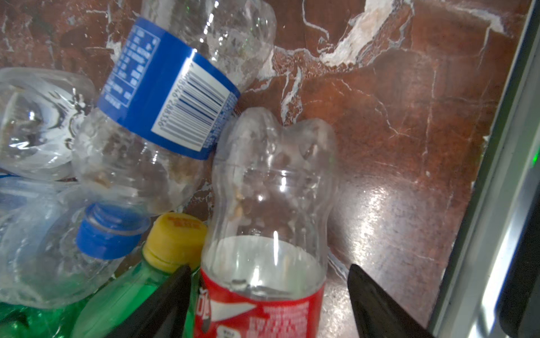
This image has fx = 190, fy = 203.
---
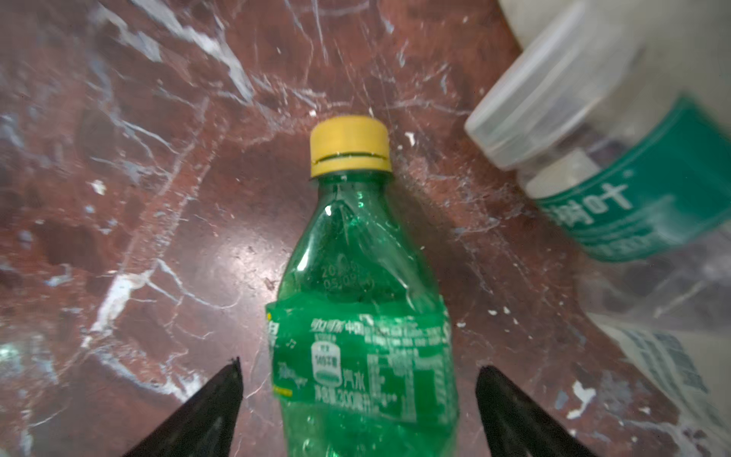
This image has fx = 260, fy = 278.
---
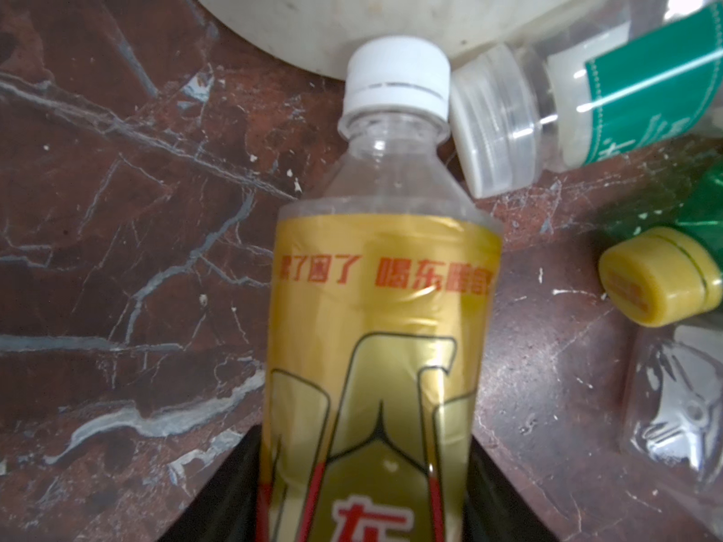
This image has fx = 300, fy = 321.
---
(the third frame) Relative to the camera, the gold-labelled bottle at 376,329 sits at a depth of sixty millimetres.
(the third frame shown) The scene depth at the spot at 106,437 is one hundred thirty millimetres.
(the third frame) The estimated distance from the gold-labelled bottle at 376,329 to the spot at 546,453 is one hundred twenty-four millimetres.
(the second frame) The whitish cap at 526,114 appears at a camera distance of sixty-six millimetres.
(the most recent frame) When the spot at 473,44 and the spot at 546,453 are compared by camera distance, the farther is the spot at 546,453.
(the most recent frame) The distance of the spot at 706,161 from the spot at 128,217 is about two hundred thirty-five millimetres.
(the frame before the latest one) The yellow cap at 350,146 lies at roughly eighty-seven millimetres from the camera.
